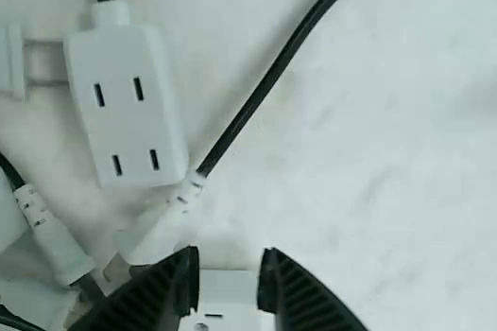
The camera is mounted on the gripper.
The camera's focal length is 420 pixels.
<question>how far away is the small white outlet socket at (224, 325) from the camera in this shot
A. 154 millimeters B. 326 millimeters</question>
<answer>A.</answer>
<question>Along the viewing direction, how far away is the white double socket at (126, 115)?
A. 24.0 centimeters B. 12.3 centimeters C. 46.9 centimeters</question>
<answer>B.</answer>
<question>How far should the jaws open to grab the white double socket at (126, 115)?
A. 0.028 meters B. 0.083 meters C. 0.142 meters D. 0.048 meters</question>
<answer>A.</answer>
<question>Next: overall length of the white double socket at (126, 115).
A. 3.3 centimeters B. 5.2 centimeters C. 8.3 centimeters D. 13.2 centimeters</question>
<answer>B.</answer>
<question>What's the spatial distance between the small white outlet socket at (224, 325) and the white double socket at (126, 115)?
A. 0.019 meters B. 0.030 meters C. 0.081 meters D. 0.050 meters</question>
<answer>C.</answer>
